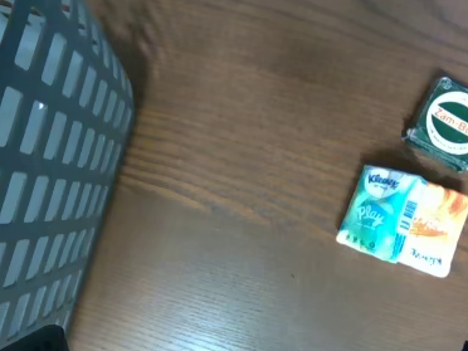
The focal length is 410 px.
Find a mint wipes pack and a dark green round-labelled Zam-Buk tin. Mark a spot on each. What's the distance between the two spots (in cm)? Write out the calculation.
Mint wipes pack: pixel (378, 222), depth ≈ 34.0 cm
Dark green round-labelled Zam-Buk tin: pixel (458, 116), depth ≈ 35.9 cm
Gap across the image ≈ 12.0 cm
Depth gap = 35.9 - 34.0 = 1.9 cm
Total distance = sqrt(gap across the image^2 + depth gap^2) = sqrt(12.0^2 + 1.9^2) = 12.1 cm
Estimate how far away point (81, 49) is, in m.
0.23
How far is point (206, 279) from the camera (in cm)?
38.1
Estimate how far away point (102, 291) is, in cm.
38.2
